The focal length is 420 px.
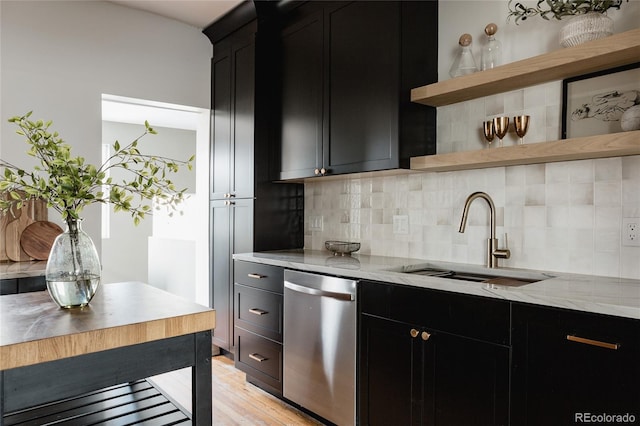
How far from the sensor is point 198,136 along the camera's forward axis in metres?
3.95

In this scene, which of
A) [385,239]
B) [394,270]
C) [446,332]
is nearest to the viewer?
[446,332]

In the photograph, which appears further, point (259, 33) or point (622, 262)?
point (259, 33)

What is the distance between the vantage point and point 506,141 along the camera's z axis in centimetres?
218

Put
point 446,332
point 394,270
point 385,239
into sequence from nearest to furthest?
point 446,332, point 394,270, point 385,239

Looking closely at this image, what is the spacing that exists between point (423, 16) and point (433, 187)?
995 mm

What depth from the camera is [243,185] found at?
327 centimetres

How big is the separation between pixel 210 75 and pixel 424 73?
6.99 ft

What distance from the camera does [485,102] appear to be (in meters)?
2.28

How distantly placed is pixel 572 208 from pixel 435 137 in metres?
0.85

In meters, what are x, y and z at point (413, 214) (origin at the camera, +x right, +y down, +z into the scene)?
(0.58, 0.01, 2.60)

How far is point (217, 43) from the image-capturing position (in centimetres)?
372

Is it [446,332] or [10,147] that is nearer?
[446,332]

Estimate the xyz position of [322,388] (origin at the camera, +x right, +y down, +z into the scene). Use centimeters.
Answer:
(1, 97, 230)

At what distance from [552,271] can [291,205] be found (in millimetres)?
1956

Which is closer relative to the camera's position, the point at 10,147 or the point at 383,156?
the point at 383,156

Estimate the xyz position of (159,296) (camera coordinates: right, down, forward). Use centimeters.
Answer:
(-59, 31, 155)

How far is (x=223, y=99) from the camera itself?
141 inches

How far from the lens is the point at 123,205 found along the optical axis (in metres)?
1.38

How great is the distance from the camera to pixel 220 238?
11.6 feet

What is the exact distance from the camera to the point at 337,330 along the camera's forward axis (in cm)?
222

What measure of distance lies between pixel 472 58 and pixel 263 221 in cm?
180

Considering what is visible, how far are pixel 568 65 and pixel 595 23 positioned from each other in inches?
7.6
